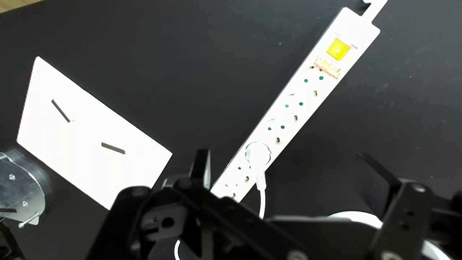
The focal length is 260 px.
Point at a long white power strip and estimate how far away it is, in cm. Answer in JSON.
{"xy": [350, 34], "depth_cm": 31.0}
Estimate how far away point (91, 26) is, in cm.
43.1
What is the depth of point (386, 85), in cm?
35.0
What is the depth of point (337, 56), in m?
0.32
